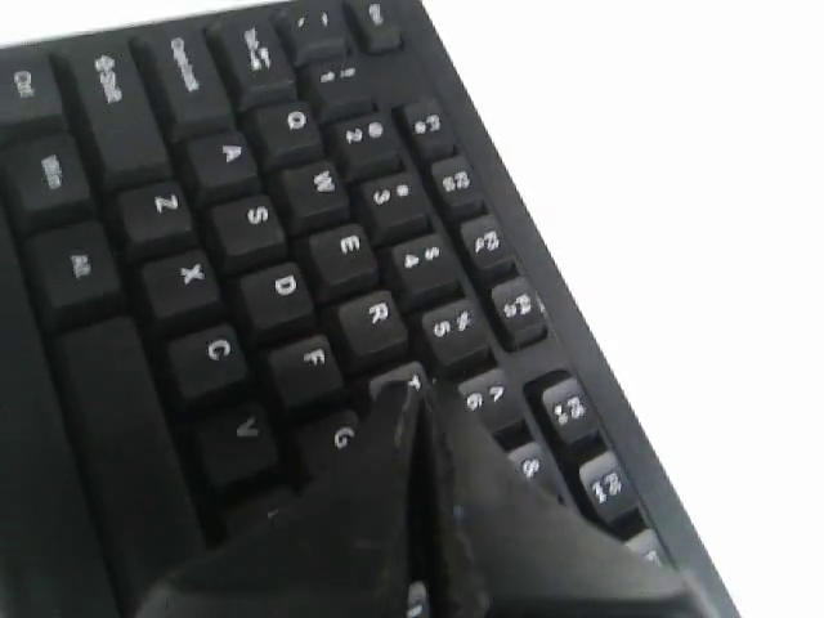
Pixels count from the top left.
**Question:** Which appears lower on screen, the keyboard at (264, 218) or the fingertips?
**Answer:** the fingertips

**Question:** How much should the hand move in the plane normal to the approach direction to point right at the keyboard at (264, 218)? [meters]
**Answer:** left by 0.038 and up by 0.033

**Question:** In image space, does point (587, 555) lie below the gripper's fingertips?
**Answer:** yes

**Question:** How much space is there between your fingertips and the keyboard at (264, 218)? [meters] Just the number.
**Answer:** 0.074

